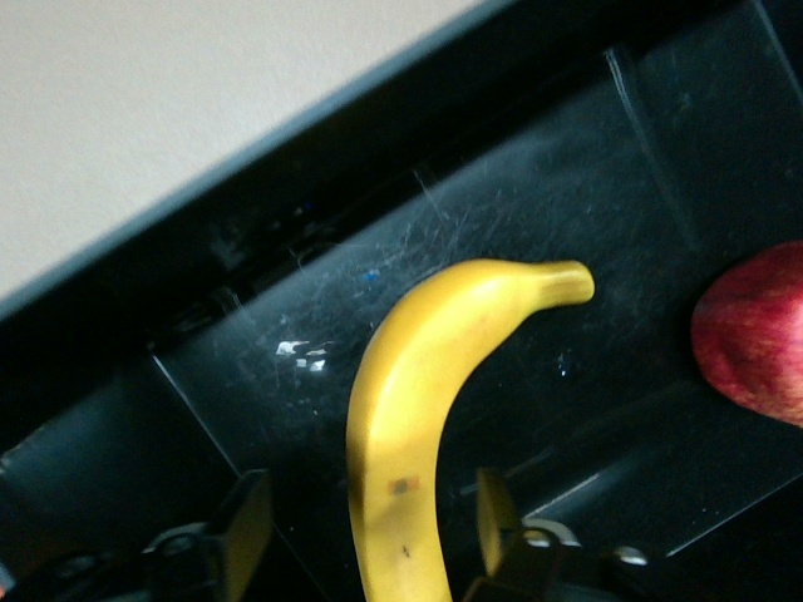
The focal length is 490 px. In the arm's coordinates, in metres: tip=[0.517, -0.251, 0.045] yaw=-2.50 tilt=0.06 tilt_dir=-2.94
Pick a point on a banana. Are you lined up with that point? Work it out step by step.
Banana: pixel (414, 414)
Spot straight below the gripper: (374, 490)
Gap right in the image ≈ 0.014 m
Gap up in the image ≈ 0.026 m
Image right, in the arm's axes = (cos(yaw), sin(yaw)) = (cos(-2.50), sin(-2.50)) = (-0.801, -0.598)
Image up, in the arm's axes = (-sin(yaw), cos(yaw)) = (0.598, -0.801)
Move = gap right * image right + gap up * image up = 0.014 * (-0.801, -0.598) + 0.026 * (0.598, -0.801) = (0.004, -0.029) m
Target = tip + move = (0.517, -0.251) + (0.004, -0.029) = (0.521, -0.280) m
Distance to move = sqrt(0.004^2 + (-0.029)^2) = 0.029 m
Lined up (within 0.02 m)? 0.029 >= 0.02, so no
